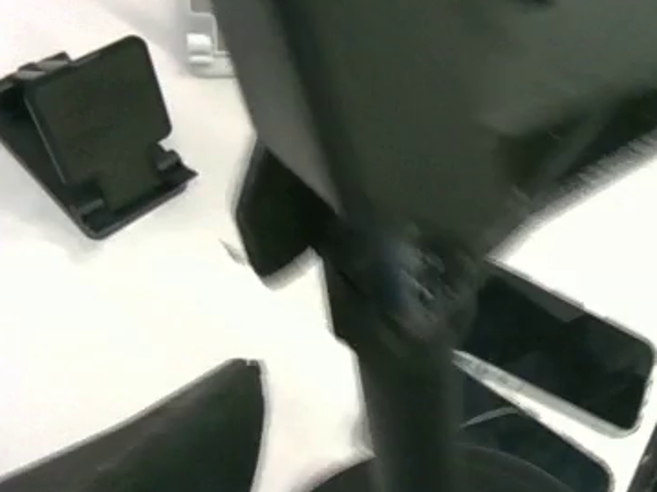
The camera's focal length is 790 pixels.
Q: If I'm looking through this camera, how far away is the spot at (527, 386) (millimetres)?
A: Estimated at 478 millimetres.
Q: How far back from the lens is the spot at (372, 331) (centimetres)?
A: It's 11 centimetres away.
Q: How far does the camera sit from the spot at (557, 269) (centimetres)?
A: Somewhere near 53 centimetres.
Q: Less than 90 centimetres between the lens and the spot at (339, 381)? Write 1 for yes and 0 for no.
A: 1
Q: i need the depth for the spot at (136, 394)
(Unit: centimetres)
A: The spot at (136, 394) sits about 46 centimetres away.
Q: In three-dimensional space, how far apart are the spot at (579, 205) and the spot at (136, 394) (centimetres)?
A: It's about 32 centimetres.
